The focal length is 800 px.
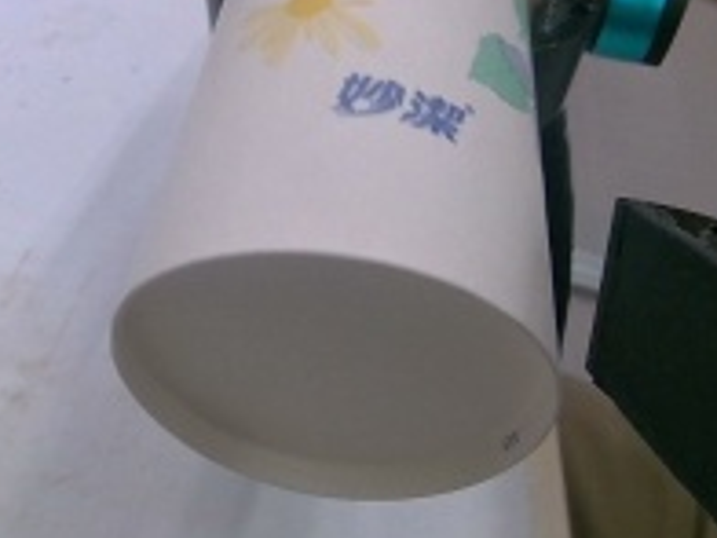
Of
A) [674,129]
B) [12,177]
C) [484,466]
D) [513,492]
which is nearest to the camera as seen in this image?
[484,466]

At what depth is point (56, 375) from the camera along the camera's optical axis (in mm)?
222

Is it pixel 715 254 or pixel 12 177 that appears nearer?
pixel 715 254

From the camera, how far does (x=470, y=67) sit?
11.7 cm

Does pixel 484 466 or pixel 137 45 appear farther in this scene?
pixel 137 45

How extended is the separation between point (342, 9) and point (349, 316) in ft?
0.185

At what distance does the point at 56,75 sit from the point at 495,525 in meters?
0.254

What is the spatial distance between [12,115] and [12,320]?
115 millimetres

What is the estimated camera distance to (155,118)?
328mm

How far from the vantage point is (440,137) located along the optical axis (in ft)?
0.345

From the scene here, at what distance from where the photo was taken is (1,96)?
0.313 metres

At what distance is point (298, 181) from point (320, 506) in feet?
0.461

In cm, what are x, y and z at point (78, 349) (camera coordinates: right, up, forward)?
(-8.4, -2.5, 23.0)

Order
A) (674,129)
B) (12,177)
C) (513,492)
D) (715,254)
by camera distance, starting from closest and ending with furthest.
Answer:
1. (715,254)
2. (513,492)
3. (12,177)
4. (674,129)

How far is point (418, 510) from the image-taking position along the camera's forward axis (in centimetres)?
22.3

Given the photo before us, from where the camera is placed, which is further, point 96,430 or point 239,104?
point 96,430

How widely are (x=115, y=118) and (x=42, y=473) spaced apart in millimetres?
171

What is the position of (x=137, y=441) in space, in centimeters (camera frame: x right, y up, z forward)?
(-6.1, -4.7, 21.3)

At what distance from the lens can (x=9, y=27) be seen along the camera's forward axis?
0.357 meters

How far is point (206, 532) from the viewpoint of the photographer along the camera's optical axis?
0.201 metres

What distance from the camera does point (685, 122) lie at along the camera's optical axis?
1649 millimetres

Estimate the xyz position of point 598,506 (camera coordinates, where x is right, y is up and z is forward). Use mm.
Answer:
(92, -94, 342)
